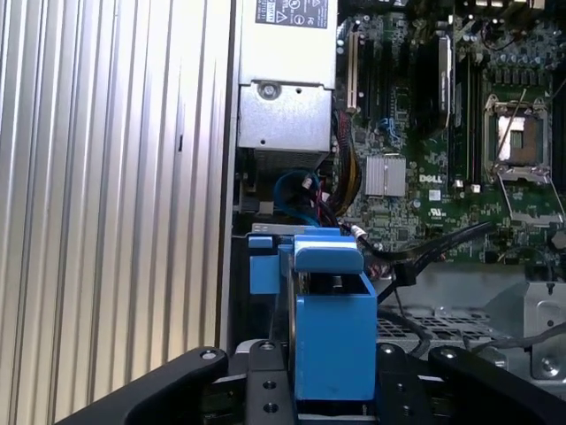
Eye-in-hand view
[request] i need the depth for the surface at 4,141
I need it in cm.
[reply] 38.6
[request] Does the surface at 256,48 appear deeper in the image than the surface at 474,108? Answer yes or no.
[reply] no
[request] If I'm looking through this camera, how far away is the surface at 160,125 in cm?
[reply] 39.6
[request] I'd like the distance from the camera to the surface at 65,255. I need it in cm.
[reply] 38.3
[request] I'd like the distance from the camera to the surface at 40,112. I need it in cm.
[reply] 38.8
[request] Camera-to-surface at 422,210 range in cm?
[reply] 38.7
